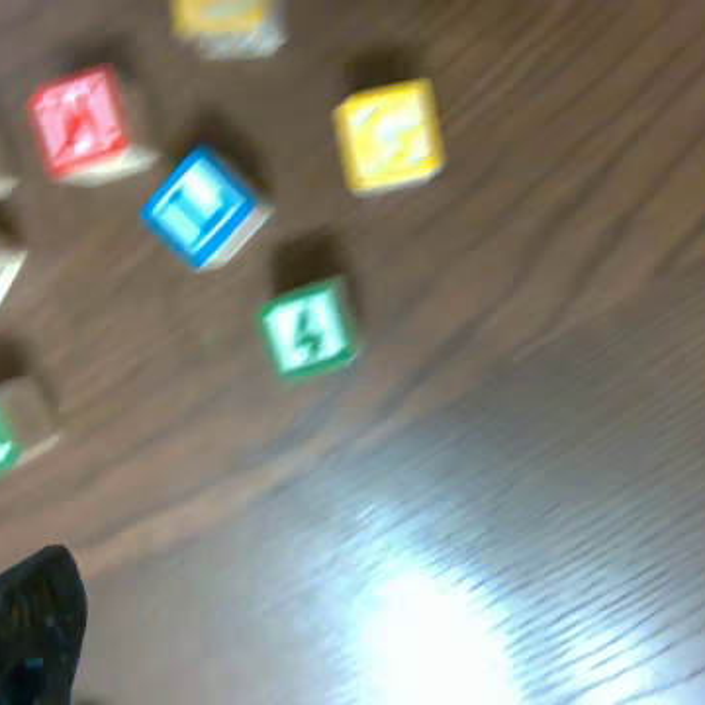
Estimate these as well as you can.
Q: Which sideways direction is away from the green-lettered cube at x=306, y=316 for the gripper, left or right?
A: right
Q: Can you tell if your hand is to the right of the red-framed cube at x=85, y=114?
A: Yep
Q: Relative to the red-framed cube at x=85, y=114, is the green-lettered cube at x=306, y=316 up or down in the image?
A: down
